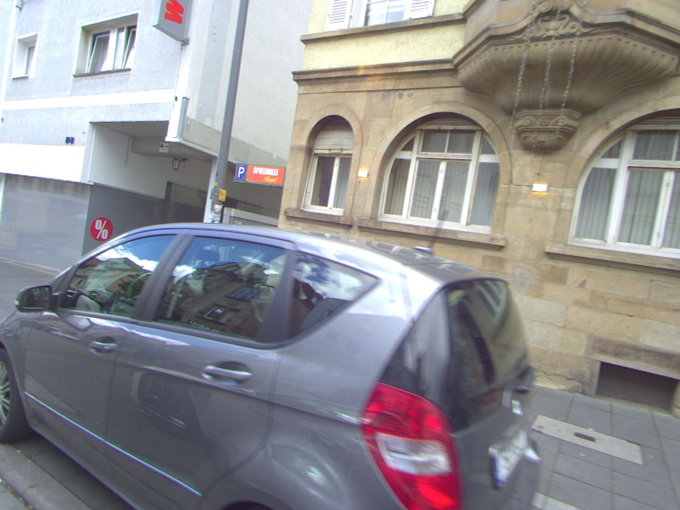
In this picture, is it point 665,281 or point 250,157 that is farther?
point 250,157

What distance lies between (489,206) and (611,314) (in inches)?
94.9

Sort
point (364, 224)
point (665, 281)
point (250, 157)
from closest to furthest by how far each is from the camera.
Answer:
point (665, 281) → point (364, 224) → point (250, 157)

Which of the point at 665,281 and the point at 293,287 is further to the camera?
the point at 665,281

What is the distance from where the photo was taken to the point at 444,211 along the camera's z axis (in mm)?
7212

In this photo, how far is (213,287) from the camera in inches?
85.5

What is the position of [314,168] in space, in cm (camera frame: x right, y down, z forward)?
(-49, -160, 816)

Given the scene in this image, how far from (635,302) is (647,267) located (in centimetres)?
44

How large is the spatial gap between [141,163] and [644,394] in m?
13.4

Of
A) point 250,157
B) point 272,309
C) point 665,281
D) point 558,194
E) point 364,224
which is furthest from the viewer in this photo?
point 250,157

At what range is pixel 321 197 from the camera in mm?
8589

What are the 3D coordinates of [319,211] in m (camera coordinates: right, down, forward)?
(-0.39, -0.79, 8.01)

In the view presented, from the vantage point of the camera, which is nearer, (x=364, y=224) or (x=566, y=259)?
(x=566, y=259)

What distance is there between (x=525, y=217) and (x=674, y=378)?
2533mm

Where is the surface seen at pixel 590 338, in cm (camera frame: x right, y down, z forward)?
(321, 102, 526)

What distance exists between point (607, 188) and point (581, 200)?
589mm

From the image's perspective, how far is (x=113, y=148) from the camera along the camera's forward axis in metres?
12.2

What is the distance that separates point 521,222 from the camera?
584cm

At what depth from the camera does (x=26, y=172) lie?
13.4 metres

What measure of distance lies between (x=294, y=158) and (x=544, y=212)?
4.54m

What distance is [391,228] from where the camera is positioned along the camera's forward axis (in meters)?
6.77

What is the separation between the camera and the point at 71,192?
492 inches

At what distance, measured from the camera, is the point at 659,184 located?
5.64 metres
